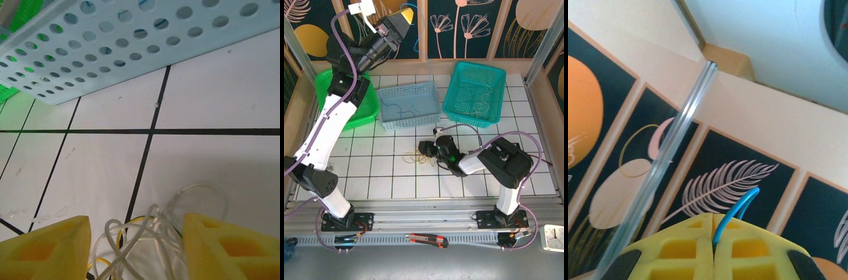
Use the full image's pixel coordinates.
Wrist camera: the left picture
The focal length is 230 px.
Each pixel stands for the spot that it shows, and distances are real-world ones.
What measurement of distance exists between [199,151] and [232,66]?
5.8 cm

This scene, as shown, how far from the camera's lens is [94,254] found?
14.5cm

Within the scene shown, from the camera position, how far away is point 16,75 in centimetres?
19.9

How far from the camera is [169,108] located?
0.522 ft

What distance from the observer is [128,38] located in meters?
0.149

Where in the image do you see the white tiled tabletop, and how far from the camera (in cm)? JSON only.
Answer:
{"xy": [236, 99], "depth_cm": 13.4}

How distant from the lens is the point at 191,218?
0.084 m

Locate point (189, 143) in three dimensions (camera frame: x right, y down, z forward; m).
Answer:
(0.029, 0.002, 0.140)

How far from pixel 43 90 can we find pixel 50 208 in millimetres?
111

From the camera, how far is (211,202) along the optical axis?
0.390 feet

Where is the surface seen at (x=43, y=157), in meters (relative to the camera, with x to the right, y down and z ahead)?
(-0.097, 0.017, 0.228)

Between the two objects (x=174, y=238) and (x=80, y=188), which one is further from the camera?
(x=80, y=188)

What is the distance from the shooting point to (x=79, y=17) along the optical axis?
136 millimetres

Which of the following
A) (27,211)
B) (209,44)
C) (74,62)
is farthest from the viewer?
(27,211)

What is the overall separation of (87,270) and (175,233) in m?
0.065

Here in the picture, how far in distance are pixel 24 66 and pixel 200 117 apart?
147 millimetres

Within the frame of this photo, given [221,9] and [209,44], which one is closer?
[221,9]

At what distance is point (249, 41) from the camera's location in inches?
5.67
